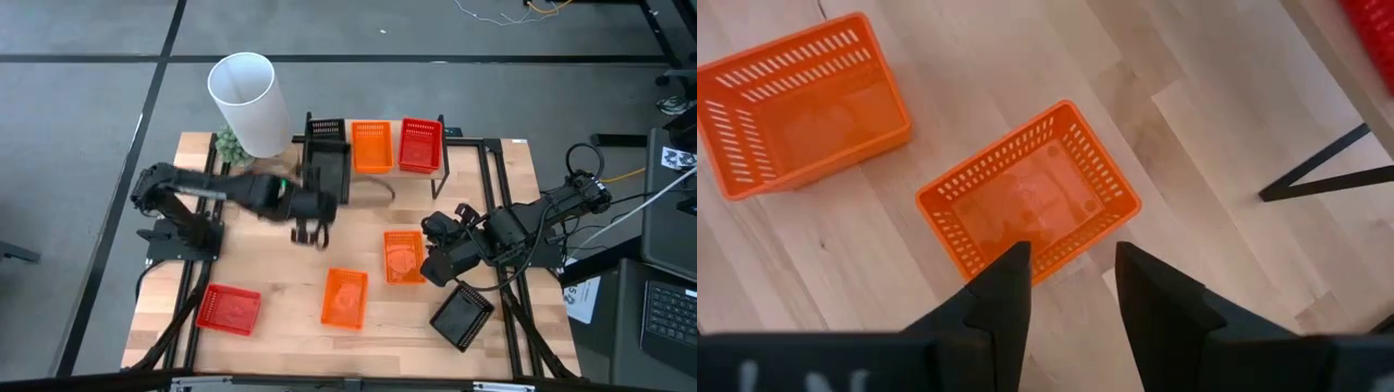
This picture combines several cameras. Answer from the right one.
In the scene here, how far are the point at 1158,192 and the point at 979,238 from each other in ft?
0.596

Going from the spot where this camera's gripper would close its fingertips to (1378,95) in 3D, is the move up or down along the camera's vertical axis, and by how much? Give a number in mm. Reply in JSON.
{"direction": "up", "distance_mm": 81}

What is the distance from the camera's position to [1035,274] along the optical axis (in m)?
0.289

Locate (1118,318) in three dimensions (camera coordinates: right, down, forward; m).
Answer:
(0.071, 0.117, 0.337)

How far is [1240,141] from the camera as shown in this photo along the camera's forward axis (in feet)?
1.168

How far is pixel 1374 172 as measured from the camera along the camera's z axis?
0.237 m

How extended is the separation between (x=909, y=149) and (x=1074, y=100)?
167 mm

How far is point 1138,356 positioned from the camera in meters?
0.087

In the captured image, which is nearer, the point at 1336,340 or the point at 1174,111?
the point at 1336,340

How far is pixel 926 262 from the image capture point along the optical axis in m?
0.332

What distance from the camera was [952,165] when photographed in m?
0.340

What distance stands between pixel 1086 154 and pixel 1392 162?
32.9 centimetres

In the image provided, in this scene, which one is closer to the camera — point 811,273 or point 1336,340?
point 1336,340

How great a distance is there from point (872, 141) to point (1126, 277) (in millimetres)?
252

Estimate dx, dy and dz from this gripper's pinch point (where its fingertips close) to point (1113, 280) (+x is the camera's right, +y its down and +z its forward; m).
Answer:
(0.056, 0.063, 0.232)

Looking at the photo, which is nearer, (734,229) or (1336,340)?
(1336,340)

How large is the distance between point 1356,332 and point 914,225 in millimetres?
443

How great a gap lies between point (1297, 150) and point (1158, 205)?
0.157m

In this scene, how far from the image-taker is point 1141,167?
0.353 metres

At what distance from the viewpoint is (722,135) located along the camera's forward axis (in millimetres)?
282

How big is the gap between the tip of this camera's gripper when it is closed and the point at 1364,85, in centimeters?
23.3

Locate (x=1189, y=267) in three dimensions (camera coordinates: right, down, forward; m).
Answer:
(0.143, 0.070, 0.346)

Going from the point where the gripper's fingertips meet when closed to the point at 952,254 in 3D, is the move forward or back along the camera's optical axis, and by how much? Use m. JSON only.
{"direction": "forward", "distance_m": 0.173}

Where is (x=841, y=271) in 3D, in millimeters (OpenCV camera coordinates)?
(-188, 70, 327)

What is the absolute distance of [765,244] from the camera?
12.73 inches
